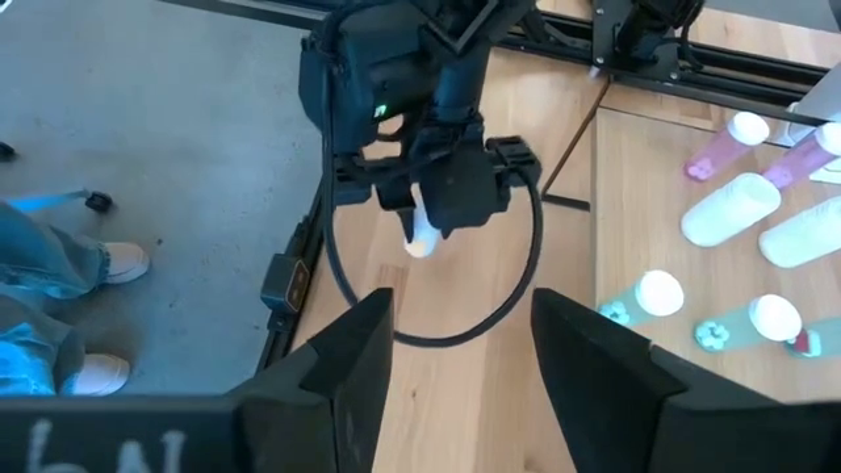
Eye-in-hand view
Which vertical line of a 3x3 composition grid lies farther from the pink bottle at (745, 132): right or left?
Left.
If pixel rows were numbered from the bottom of the photo upward, which of the pink bottle at (745, 132) or the white cap at (775, 315) would sit on a lower-numbered row?
The white cap.
